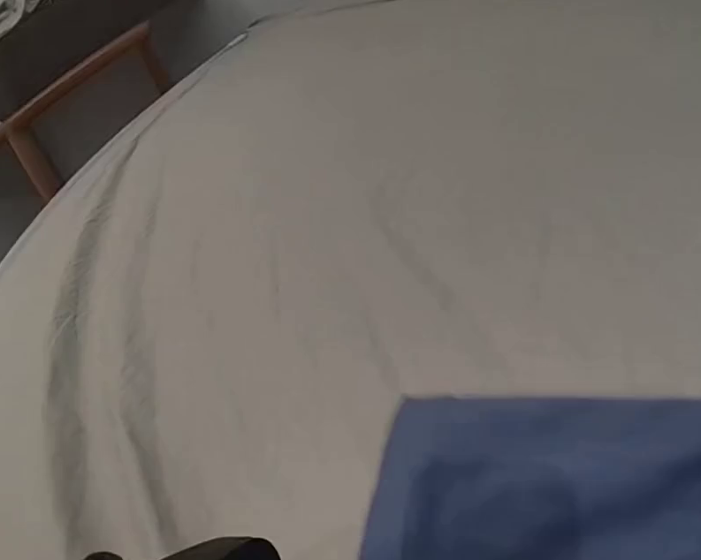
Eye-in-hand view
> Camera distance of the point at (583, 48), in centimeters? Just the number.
38.4
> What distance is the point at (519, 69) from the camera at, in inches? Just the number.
15.1
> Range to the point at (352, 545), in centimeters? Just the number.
15.7
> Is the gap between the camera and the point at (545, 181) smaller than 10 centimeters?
no
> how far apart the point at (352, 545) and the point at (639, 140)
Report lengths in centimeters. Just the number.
26.5
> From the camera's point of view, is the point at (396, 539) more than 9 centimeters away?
yes
